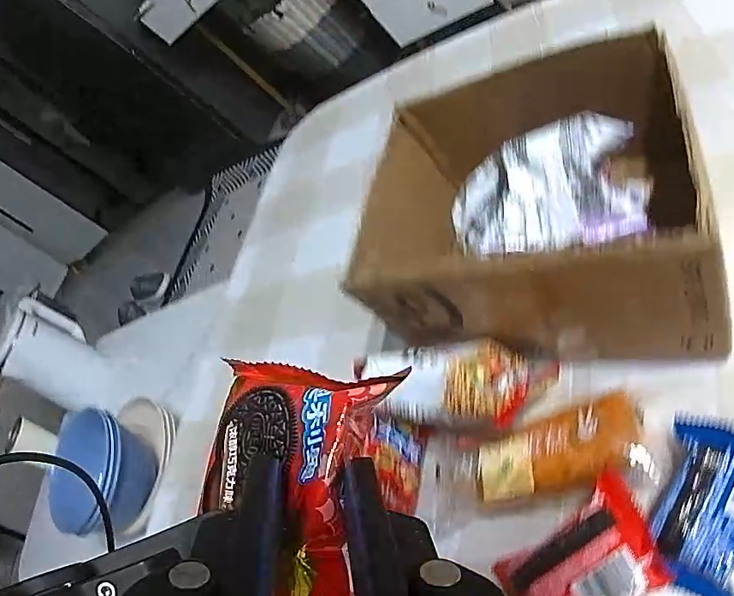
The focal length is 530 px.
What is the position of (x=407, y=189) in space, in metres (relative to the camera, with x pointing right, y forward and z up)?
(0.031, 0.387, 0.081)

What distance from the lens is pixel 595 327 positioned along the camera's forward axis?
0.914 feet

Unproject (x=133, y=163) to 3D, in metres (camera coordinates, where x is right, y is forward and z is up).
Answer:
(-1.228, 2.575, 0.748)

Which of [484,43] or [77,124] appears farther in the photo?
[77,124]

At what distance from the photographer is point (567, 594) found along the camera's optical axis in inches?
8.60

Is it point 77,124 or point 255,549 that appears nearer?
point 255,549

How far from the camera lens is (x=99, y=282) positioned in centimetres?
292.1

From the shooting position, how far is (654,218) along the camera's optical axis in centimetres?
33.2

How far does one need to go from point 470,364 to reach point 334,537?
18.6 centimetres

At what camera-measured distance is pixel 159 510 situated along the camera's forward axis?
52.1 cm

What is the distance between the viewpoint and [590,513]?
9.20 inches

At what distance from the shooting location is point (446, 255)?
0.413 meters

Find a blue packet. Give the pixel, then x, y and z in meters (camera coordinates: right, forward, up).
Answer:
[719,507], at (0.177, 0.201, -0.095)

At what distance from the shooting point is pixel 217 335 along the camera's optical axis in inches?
24.96

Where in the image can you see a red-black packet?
[583,551]

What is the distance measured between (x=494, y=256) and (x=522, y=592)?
173mm

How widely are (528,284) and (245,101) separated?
217.3 cm

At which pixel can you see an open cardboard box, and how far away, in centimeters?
[539,294], 26.9 centimeters

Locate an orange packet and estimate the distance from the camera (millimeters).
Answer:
[558,449], 264 millimeters

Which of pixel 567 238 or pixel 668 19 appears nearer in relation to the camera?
pixel 567 238

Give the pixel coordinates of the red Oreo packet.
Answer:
(292,467)

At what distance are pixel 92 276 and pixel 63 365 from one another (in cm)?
237.3
